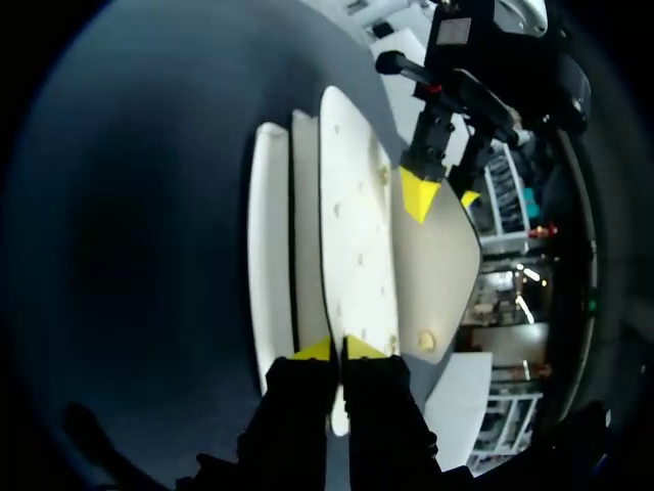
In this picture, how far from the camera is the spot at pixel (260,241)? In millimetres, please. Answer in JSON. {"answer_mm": 131}
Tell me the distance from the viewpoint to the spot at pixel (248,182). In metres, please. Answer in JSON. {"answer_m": 0.137}
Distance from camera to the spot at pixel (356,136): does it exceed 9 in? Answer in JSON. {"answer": false}
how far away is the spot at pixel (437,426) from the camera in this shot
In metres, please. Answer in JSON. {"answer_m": 0.348}
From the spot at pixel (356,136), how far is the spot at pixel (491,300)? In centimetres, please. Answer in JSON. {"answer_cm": 405.6}
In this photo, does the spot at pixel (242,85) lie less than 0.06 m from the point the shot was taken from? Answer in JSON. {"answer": false}
